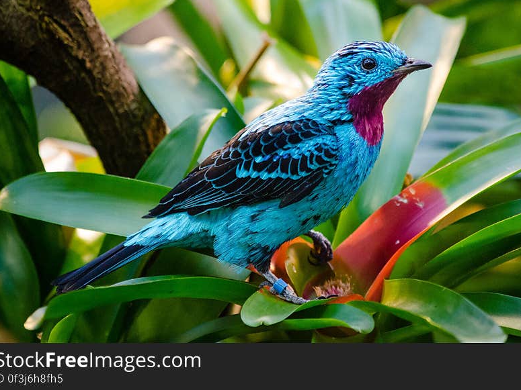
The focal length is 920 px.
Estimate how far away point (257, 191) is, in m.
0.386
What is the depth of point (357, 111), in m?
0.392
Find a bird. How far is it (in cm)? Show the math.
Location: (275, 172)
Endpoints: (57, 290), (428, 62)
Span in the image = sqrt((428 - 57)^2 + (290 - 62)^2) = 435 px
Physical span ≈ 18.3 cm
Depth = focal length * physical span / span in the image = 920 * 18.3 / 435 = 38.7 cm
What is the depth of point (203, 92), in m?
0.464
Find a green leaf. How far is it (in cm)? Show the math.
Location: (407, 111)
Endpoints: (336, 244), (441, 17)
Span in the image = sqrt((441 - 336)^2 + (244 - 17)^2) = 250 px
Physical span ≈ 12.3 cm
Depth = focal length * physical span / span in the image = 920 * 12.3 / 250 = 45.3 cm
